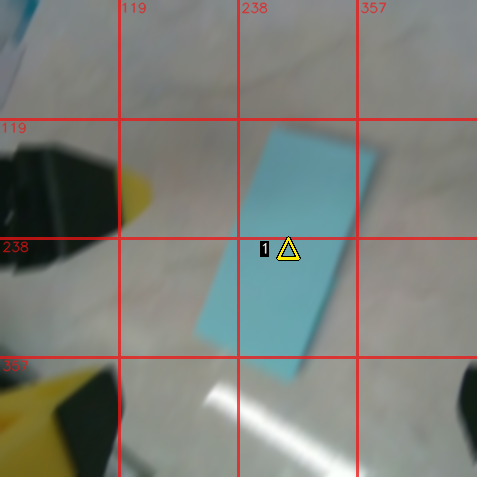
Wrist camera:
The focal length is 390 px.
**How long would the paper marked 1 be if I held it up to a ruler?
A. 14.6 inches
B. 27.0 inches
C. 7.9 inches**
C

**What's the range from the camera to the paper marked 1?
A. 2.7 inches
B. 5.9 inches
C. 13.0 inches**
C

